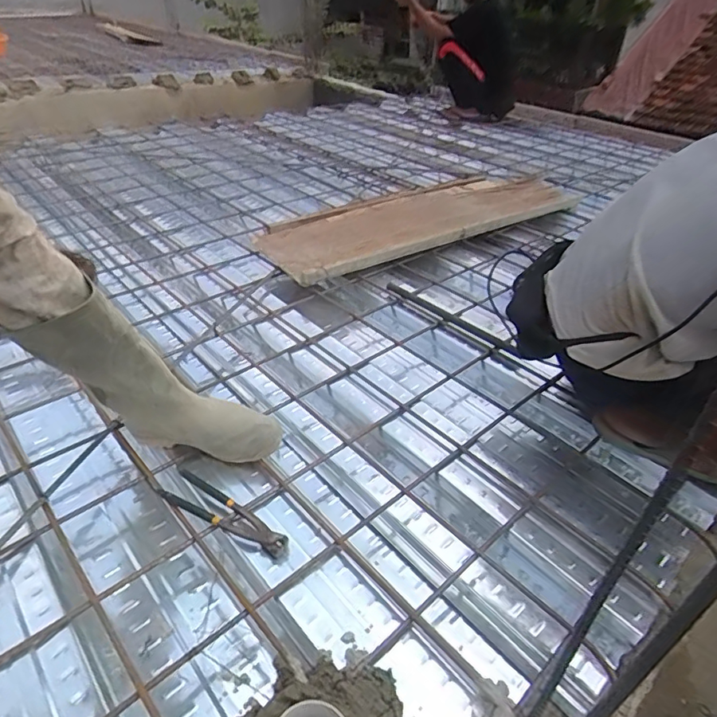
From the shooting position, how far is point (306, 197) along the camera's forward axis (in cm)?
218.1

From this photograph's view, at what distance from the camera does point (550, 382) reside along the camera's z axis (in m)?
1.11

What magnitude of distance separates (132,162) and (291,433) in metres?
1.98

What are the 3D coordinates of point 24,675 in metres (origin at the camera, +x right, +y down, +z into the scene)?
(-0.400, 0.380, 0.616)

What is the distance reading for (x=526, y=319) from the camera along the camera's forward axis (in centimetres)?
100.2

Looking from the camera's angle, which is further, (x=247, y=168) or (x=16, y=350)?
(x=247, y=168)

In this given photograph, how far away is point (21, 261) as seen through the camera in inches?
23.88

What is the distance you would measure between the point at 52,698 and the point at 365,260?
1.18 metres

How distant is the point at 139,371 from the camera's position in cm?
75.7

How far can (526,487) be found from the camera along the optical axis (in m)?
0.89

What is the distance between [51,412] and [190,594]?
0.55 metres

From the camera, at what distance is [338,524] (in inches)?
34.00

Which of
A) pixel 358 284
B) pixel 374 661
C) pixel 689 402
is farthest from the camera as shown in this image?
pixel 358 284

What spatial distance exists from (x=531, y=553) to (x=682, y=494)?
331mm

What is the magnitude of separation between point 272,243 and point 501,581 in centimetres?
117.9

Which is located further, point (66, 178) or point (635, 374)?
point (66, 178)

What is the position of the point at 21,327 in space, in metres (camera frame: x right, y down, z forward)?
(-0.429, -0.040, 0.656)

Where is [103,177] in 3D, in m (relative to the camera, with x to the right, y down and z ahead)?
(-1.144, -0.814, 2.313)

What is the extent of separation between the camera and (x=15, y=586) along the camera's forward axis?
2.304ft

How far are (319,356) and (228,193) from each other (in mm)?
1153

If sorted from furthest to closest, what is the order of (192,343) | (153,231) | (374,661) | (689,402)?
(153,231)
(192,343)
(689,402)
(374,661)

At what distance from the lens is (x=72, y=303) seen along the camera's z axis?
657 millimetres
